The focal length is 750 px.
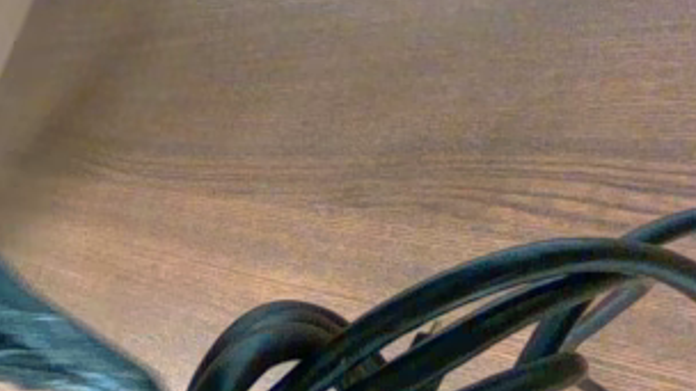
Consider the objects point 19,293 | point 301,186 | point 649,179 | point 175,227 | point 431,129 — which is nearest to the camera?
point 19,293

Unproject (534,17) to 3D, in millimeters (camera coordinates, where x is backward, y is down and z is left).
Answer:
(-498, -110, -111)

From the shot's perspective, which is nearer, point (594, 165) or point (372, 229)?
point (594, 165)

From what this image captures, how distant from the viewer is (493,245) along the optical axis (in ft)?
1.465

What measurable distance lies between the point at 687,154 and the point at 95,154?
53.5 centimetres

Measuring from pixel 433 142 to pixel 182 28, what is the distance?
347 mm

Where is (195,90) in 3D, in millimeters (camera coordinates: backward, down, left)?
(-676, -97, 141)

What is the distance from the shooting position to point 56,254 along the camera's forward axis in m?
0.705

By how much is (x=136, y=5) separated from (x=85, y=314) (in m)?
0.364

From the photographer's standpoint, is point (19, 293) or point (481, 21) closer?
point (19, 293)

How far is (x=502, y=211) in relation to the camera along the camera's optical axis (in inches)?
17.84

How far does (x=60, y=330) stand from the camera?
14.9cm

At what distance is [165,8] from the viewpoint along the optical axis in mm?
770

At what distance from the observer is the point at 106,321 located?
617 mm

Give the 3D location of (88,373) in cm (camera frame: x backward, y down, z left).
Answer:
(-14.7, 3.7, 5.4)

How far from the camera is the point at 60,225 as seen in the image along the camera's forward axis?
721 millimetres

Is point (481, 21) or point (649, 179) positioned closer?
point (649, 179)

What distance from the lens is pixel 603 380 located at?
385 mm

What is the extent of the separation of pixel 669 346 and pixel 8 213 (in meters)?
0.680

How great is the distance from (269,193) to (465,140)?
0.156 m

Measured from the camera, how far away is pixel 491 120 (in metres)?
0.484

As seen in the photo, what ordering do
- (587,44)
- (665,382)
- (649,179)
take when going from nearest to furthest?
(665,382) < (649,179) < (587,44)

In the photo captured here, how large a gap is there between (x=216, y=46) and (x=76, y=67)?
0.243m
